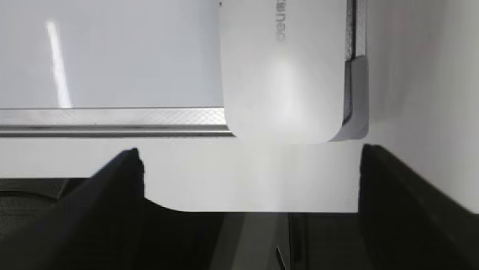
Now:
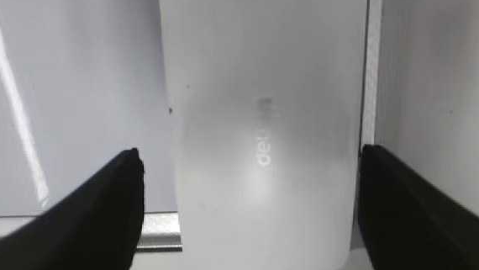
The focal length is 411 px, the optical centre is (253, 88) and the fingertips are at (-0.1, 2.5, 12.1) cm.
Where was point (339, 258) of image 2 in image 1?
[334, 127]
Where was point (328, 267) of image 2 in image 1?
[326, 133]
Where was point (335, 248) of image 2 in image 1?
[331, 117]
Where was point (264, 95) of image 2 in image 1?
out of view
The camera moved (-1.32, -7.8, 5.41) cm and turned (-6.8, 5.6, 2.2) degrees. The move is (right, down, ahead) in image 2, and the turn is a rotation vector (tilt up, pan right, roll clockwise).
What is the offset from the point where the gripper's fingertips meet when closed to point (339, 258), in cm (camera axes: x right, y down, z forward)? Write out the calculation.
In image 1: (334, 127)
Lens distortion: small
With the camera's turn undone = (334, 127) rotated by (6.8, -5.6, -2.2) degrees = (293, 76)
Disparity in y = 76 - 258 = -182 px
Pixels from centre = 76 - 88 = -12 px
Depth = (focal length × move down - pixels from centre × move ahead) / disparity = (411 × (-7.8) - (-12) × 5.41) / (-182) = (-3205.8 - (-64.92)) / (-182) = -3140.88 / (-182) = 17.3 cm
Right of the camera = (x - centre x) × depth / focal length = (339 - 253) × 17.3 / 411 = 3.6 cm
Down from the camera = (y - centre y) × depth / focal length = (258 - 88) × 17.3 / 411 = 7.2 cm
From the fingertips = (right, down, depth) - fingertips = (3.6, 7.2, 17.3) - (-0.1, 2.5, 12.1) = (3.7, 4.7, 5.2) cm
If I closed now, would that point be between the fingertips? no
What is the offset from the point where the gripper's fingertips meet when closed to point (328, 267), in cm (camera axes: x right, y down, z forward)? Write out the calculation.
In image 1: (326, 133)
Lens distortion: small
With the camera's turn undone = (326, 133) rotated by (6.8, -5.6, -2.2) degrees = (286, 82)
Disparity in y = 82 - 267 = -185 px
Pixels from centre = 82 - 88 = -6 px
Depth = (focal length × move down - pixels from centre × move ahead) / disparity = (411 × (-7.8) - (-6) × 5.41) / (-185) = (-3205.8 - (-32.46)) / (-185) = -3173.34 / (-185) = 17.2 cm
Right of the camera = (x - centre x) × depth / focal length = (328 - 253) × 17.2 / 411 = 3.1 cm
Down from the camera = (y - centre y) × depth / focal length = (267 - 88) × 17.2 / 411 = 7.5 cm
From the fingertips = (right, down, depth) - fingertips = (3.1, 7.5, 17.2) - (-0.1, 2.5, 12.1) = (3.2, 5.0, 5.1) cm
If I closed now, would that point be between the fingertips? no
